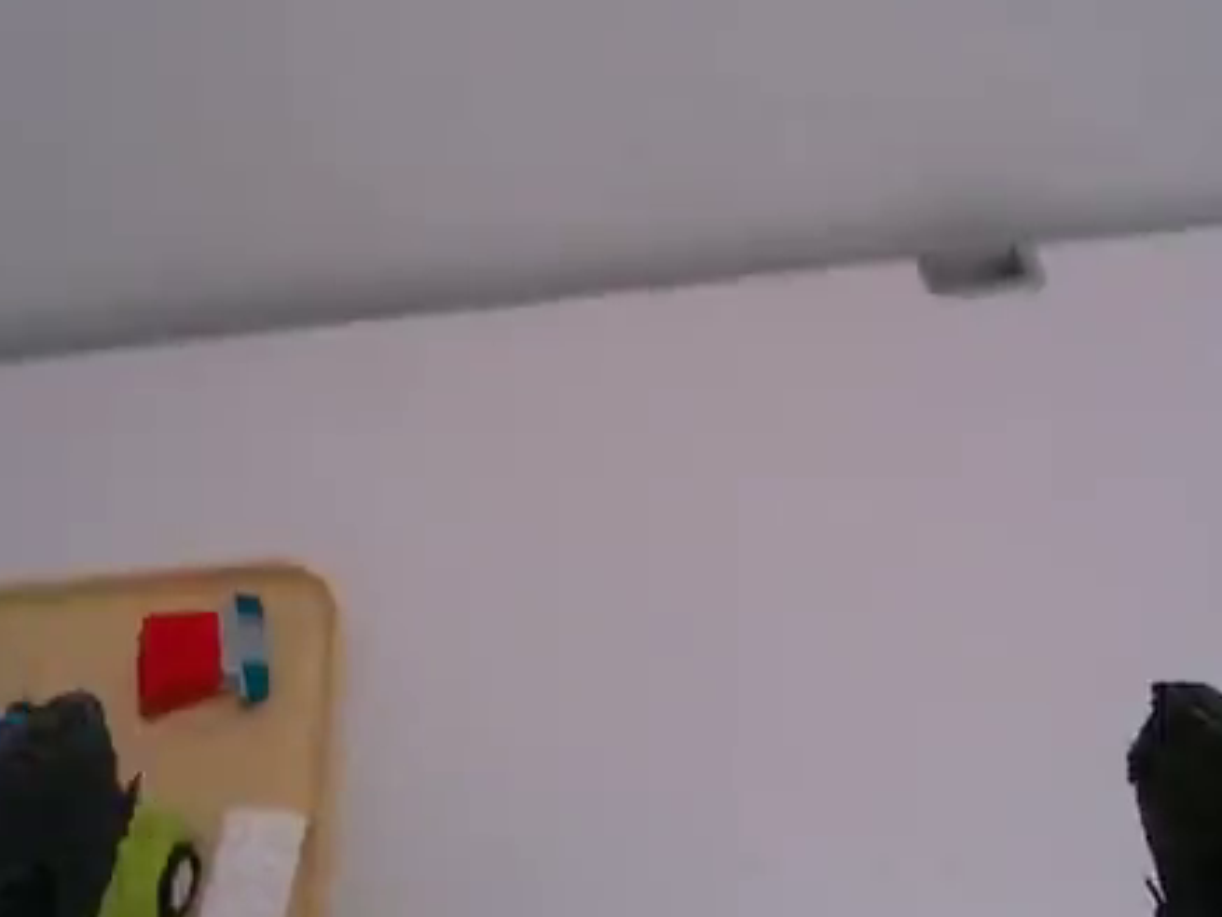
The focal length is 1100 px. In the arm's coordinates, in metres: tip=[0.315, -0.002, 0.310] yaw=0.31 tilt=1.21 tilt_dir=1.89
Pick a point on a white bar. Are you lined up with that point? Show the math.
White bar: at (244, 910)
Where the gripper would land if lowered straight down: below the image
Gap right in the image ≈ -0.154 m
Gap up in the image ≈ 0.083 m
Image right, in the arm's axes = (cos(yaw), sin(yaw)) = (cos(0.31), sin(0.31)) = (0.952, 0.305)
Image up, in the arm's axes = (-sin(yaw), cos(yaw)) = (-0.305, 0.952)
Move = gap right · image right + gap up · image up = -0.154 · (0.952, 0.305) + 0.083 · (-0.305, 0.952) = (-0.172, 0.032) m
Target = tip + move = (0.315, -0.002) + (-0.172, 0.032) = (0.143, 0.030) m
Distance to move = √((-0.172)² + 0.032²) = 0.175 m
Lined up (within 0.02 m)? 0.175 ≥ 0.02, so no
